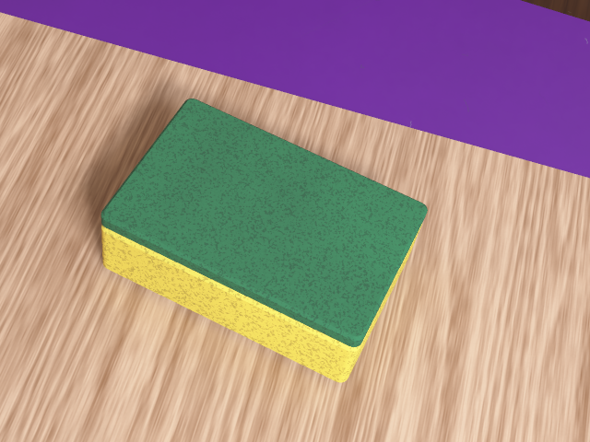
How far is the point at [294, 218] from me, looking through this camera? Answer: 0.333 m
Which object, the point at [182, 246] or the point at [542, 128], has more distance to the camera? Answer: the point at [542, 128]
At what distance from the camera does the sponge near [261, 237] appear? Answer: 0.327 m
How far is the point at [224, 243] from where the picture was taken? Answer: 0.324 m
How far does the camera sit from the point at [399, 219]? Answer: 0.338 m
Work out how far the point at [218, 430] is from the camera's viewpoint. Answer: 0.322 m
